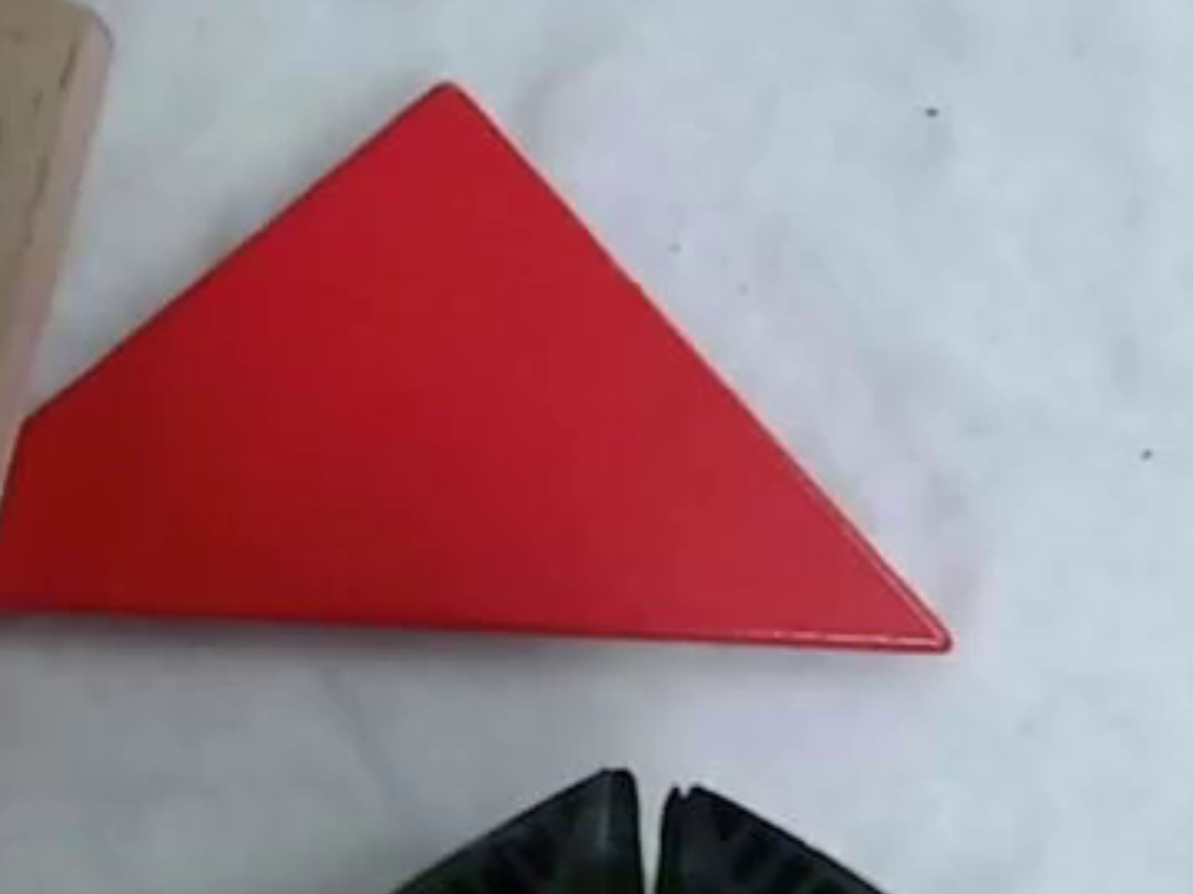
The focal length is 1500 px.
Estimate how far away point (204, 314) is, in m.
0.126
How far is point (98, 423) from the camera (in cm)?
12.4
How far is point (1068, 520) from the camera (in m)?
0.147
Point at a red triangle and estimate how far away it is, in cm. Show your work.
Location: (417, 417)
Edges: (464, 625), (484, 114)
Size in the image = √((484 - 464)² + (625 - 114)²) = 511 px
True size ≈ 4.5 cm
Depth = focal length × true size / size in the image = 1500 × 4.5 / 511 = 13.2 cm
